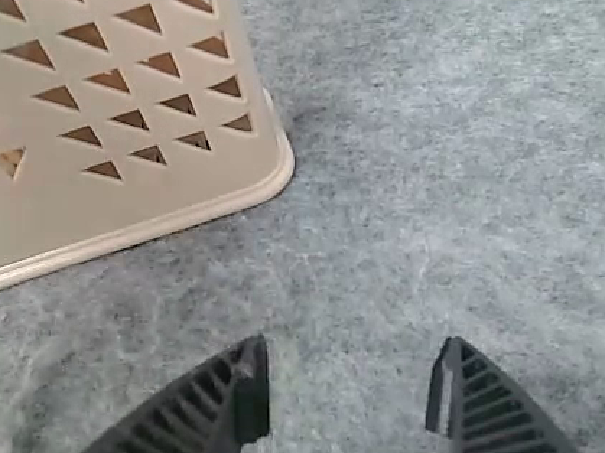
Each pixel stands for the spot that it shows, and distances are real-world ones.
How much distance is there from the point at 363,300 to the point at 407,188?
4.6cm

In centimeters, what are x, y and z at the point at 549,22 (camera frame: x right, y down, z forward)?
(10.4, -8.6, 27.3)

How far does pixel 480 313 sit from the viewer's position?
18.9 centimetres

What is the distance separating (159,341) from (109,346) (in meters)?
0.017

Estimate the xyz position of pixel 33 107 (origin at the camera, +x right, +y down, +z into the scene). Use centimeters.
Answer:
(-8.4, -3.7, 20.6)

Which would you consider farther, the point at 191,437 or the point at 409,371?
the point at 409,371

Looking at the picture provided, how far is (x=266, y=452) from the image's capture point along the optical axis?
0.176m

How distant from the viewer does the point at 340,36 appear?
0.297 meters

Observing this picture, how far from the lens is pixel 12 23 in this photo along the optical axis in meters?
0.186

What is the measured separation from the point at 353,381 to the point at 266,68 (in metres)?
0.160

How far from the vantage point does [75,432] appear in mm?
190

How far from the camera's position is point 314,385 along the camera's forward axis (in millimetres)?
185

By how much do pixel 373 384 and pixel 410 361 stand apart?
13mm

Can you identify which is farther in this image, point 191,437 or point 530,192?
point 530,192

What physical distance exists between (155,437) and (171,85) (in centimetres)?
14.1

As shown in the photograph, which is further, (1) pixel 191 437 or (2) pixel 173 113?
(2) pixel 173 113

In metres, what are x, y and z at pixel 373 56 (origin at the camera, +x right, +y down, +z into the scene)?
(0.031, -0.074, 0.283)

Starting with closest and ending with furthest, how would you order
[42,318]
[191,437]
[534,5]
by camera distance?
[191,437] < [42,318] < [534,5]

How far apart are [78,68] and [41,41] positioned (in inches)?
0.52

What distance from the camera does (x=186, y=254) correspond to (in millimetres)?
223

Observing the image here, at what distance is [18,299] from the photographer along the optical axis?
0.738ft

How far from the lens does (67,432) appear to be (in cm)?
19.0

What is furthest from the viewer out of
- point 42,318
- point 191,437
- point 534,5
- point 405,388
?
point 534,5
